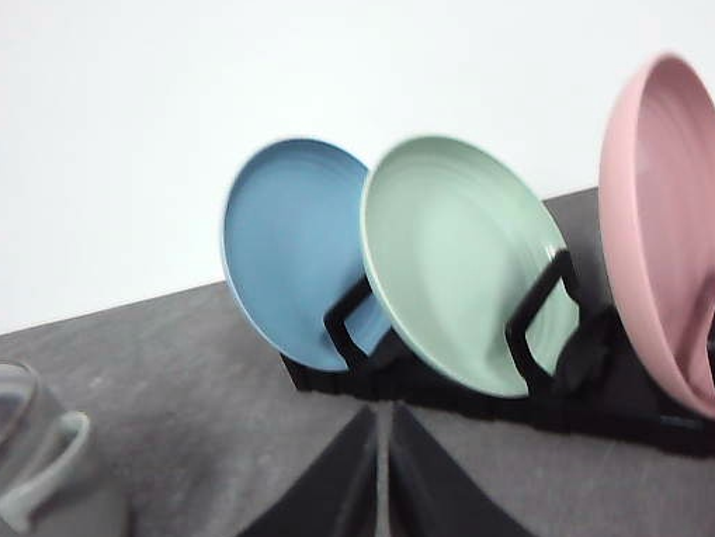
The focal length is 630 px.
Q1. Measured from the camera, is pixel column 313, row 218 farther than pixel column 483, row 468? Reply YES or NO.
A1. YES

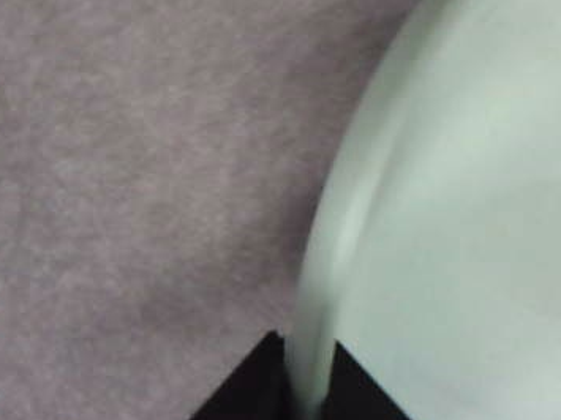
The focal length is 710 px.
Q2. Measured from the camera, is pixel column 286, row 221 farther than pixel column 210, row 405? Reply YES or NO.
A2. YES

